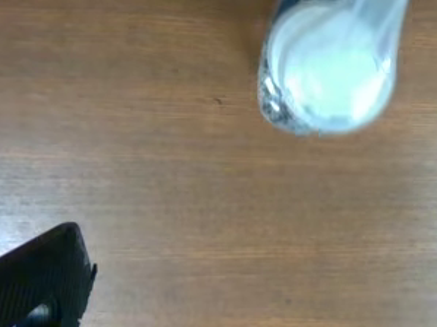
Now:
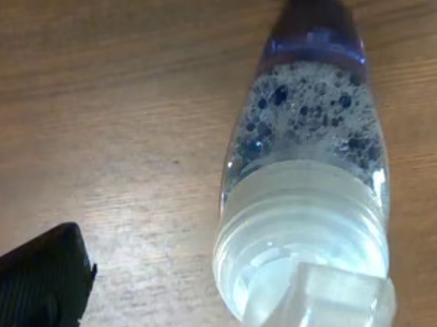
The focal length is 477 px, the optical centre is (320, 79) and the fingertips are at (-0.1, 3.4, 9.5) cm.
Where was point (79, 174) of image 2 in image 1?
[87, 64]
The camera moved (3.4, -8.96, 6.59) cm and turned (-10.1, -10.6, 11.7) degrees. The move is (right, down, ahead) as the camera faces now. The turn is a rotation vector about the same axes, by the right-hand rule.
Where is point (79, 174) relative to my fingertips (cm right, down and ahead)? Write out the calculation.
Match in image 1: (87, 64)
Lens distortion: small
Without the rotation = (87, 64) rotated by (10.1, 10.6, -11.7) degrees = (179, 20)
Shift in y = 20 - 174 = -154 px
Pixels from centre = 20 - 79 = -59 px
Depth = (focal length × move down - pixels from centre × move ahead) / shift = (477 × (-8.96) - (-59) × 6.59) / (-154) = (-4273.92 - (-388.81)) / (-154) = -3885.11 / (-154) = 25.2 cm
Right of the camera ≈ -12.9 cm
Down from the camera ≈ 5.1 cm
Offset = (right, down, depth) - fingertips = (-12.9, 5.1, 25.2) - (-0.1, 3.4, 9.5) = (-12.8, 1.7, 15.7) cm
Is that point where the fingertips would close? no
